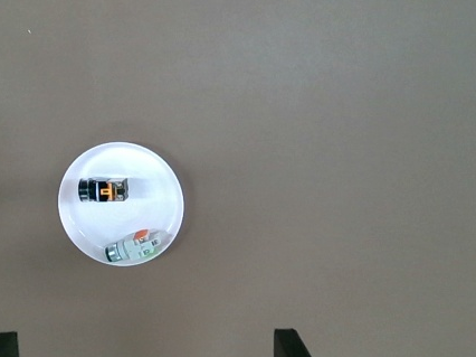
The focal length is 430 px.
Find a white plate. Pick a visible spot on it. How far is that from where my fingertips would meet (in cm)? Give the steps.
Where the fingertips would meet: pixel (146, 338), depth ≈ 16.4 cm
White plate: pixel (94, 224), depth ≈ 65.0 cm
Ahead = object depth - fingertip depth = 65.0 - 16.4 = 48.6 cm
Right of the fingertips ≈ -10.9 cm
Down from the fingertips ≈ 0.5 cm
Distance = √(ahead² + right² + down²) = √(48.6² + (-10.9)² + 0.5²) = 49.8 cm
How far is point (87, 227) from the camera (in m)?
0.651
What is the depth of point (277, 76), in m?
0.600
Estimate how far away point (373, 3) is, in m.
0.574
